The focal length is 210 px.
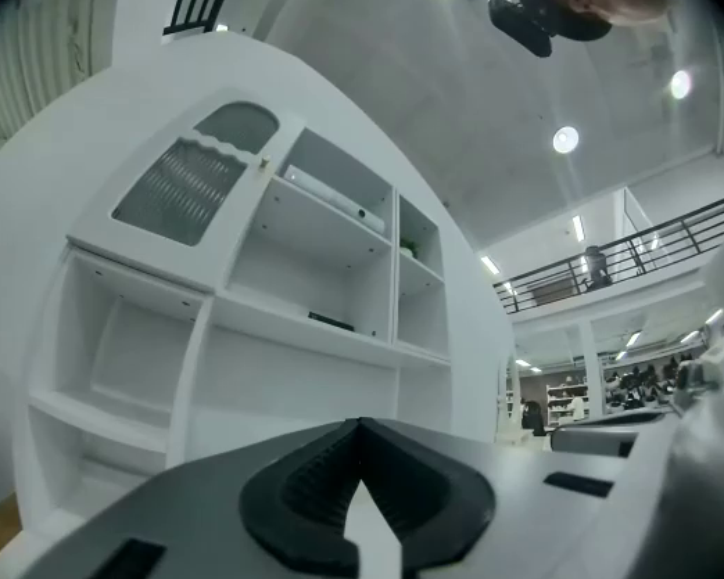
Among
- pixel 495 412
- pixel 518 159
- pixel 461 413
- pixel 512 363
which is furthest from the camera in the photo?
pixel 518 159

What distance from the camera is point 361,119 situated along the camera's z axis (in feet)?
4.91

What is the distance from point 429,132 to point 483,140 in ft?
2.92

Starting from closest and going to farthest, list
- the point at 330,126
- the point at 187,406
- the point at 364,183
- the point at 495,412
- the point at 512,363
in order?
the point at 187,406 → the point at 364,183 → the point at 330,126 → the point at 495,412 → the point at 512,363

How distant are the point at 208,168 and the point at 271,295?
14.62 inches

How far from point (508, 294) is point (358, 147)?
4.09m

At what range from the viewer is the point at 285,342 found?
0.55 metres

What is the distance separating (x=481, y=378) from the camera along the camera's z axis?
1.26m

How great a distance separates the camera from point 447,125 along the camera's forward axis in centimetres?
284.1

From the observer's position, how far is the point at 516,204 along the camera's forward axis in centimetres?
341.1

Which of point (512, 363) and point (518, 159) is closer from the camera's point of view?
point (512, 363)

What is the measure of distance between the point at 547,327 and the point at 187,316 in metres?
4.36

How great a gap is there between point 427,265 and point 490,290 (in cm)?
155.3

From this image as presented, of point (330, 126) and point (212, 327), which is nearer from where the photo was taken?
point (212, 327)

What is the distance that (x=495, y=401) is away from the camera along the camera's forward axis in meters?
1.33

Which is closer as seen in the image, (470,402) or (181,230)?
(181,230)

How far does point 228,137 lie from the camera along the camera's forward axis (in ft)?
1.30

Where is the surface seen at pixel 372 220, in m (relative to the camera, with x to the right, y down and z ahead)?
(0.031, -0.204, 0.610)

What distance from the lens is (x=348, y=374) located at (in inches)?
25.72

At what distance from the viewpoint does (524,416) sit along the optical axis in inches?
67.71

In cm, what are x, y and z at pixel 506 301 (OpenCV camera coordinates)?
(296.4, 18.9, 382.7)

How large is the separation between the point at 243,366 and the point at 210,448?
223mm

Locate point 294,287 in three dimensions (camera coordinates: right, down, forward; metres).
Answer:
(-0.214, -0.009, 0.649)
